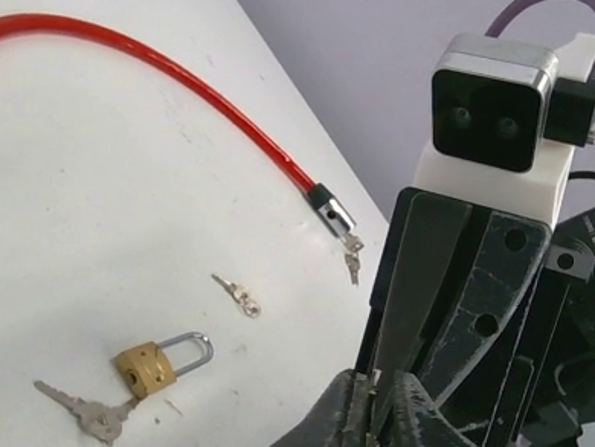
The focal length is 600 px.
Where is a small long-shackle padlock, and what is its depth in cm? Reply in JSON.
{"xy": [142, 365], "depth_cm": 35.4}
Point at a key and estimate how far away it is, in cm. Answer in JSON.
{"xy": [241, 296], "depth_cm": 47.6}
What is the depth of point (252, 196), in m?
0.56
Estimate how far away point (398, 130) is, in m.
0.79
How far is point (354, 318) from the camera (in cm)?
60.7
